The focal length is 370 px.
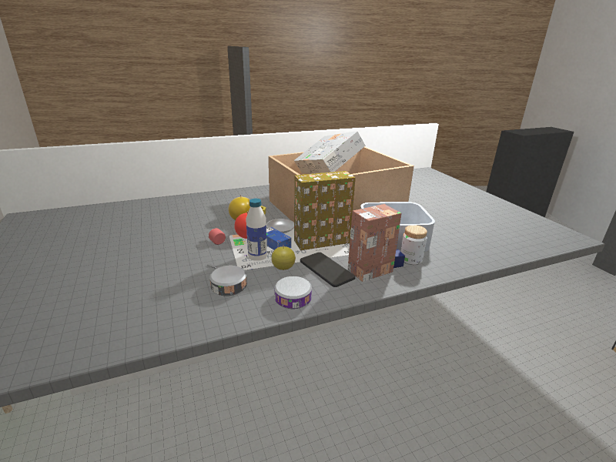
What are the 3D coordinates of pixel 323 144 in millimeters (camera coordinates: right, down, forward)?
(52, -299, 1274)

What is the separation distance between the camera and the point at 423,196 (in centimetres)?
145.0

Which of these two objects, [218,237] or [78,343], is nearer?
[78,343]

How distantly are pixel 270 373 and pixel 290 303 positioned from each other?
107.7cm

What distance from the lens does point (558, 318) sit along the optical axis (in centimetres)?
215.0

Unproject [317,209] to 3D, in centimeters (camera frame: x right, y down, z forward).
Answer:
(2.6, -6.0, 100.5)

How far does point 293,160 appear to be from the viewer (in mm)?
1341

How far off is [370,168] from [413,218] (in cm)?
34.0

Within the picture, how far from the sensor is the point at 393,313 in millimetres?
2159

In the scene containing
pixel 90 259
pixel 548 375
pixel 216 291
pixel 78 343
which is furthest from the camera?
pixel 548 375

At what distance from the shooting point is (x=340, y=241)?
3.536 feet

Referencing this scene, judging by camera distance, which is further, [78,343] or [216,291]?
[216,291]

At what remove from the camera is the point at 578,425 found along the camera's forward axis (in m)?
1.536

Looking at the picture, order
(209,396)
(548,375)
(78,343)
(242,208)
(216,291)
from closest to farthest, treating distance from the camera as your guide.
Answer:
(78,343)
(216,291)
(242,208)
(209,396)
(548,375)

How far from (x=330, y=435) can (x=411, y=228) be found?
3.205 feet

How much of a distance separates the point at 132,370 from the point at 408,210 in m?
0.869

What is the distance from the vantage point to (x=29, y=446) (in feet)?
4.598

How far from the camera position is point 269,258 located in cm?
100.5

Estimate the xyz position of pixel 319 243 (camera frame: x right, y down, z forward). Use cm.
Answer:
(3.2, 3.6, 105.6)

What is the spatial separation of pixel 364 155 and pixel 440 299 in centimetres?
125.7

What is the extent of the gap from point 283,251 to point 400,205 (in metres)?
0.442

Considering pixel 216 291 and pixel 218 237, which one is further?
pixel 218 237

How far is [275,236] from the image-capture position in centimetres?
104.9
